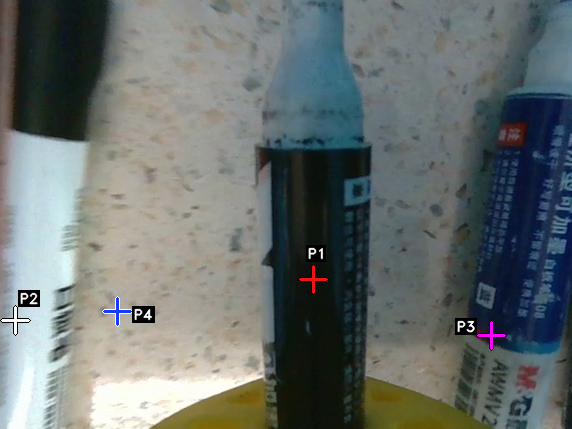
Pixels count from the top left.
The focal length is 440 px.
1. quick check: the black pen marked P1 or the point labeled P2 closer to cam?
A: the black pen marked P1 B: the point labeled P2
A
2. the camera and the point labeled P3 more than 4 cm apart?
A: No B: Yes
B
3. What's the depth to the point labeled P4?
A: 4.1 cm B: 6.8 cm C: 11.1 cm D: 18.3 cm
C
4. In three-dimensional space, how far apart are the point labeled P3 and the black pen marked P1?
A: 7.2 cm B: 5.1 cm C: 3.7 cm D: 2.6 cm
B
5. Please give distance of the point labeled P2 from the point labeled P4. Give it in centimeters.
2.2 cm
